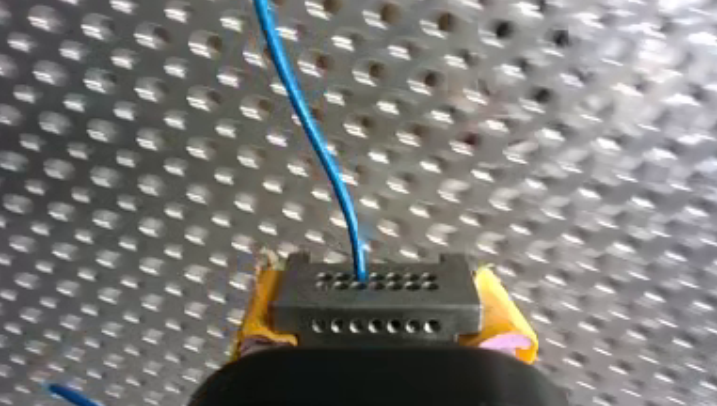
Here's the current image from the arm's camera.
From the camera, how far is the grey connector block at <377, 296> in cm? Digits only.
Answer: 11.5
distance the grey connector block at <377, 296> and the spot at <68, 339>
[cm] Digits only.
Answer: 22.2
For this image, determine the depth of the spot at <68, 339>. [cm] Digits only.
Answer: 27.7
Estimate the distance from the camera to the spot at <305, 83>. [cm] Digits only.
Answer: 20.7
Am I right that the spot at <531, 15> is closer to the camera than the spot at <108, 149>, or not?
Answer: Yes.
